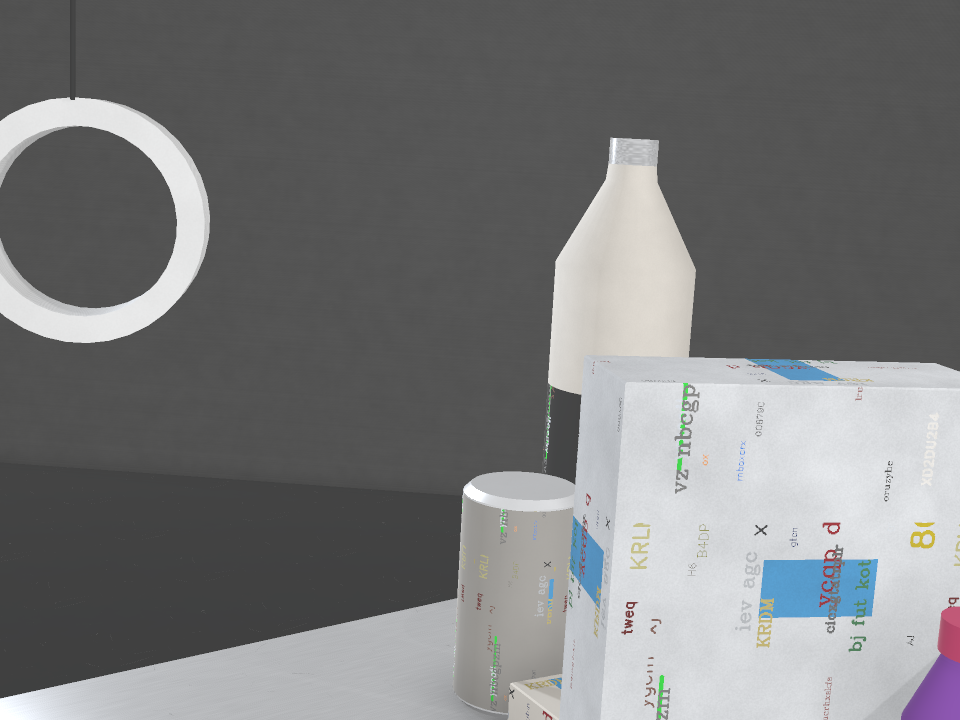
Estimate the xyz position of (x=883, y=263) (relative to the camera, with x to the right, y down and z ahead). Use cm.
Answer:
(111.1, -26.6, 358.8)

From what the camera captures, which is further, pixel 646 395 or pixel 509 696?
pixel 509 696

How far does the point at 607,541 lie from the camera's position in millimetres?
514

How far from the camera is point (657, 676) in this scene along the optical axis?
0.520 m

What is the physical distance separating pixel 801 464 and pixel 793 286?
3.199 meters

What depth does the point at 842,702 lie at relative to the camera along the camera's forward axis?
537 mm

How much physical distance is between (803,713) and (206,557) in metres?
2.733

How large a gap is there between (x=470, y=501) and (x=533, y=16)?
302.9cm

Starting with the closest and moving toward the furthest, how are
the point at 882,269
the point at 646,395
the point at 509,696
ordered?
the point at 646,395 < the point at 509,696 < the point at 882,269

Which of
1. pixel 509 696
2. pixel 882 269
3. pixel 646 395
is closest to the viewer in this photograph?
pixel 646 395

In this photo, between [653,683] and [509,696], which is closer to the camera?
[653,683]

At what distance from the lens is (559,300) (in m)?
0.809

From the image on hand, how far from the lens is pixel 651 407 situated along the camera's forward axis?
49.9 centimetres

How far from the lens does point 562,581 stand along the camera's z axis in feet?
2.274

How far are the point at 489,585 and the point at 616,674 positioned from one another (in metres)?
0.179

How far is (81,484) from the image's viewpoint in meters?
3.688

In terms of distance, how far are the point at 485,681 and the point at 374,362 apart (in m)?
3.060

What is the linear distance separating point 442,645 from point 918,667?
0.331m

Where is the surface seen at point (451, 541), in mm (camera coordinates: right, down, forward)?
(-73, 467, 3356)

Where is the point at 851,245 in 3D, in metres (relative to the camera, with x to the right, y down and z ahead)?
(1.022, -0.315, 3.586)

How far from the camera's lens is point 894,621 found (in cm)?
53.5

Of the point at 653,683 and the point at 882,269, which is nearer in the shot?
the point at 653,683

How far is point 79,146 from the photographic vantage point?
145.50 inches
